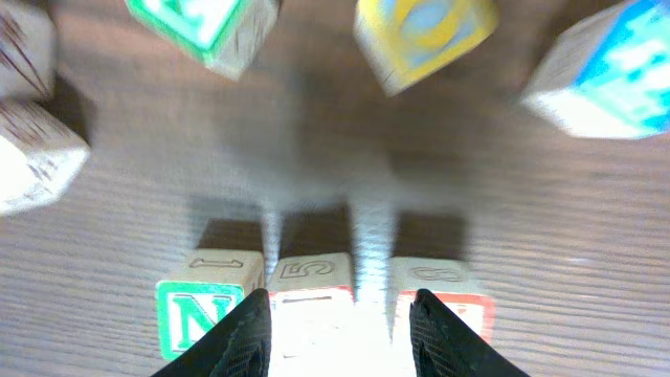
Suppose the block at x=415, y=35 stays put and the cube at x=220, y=275 is blown toward it. Would the cube at x=220, y=275 drift to the right in the photo? yes
Assuming the lens faces north, is the cube at x=220, y=275 east or west of the block at x=415, y=35? west
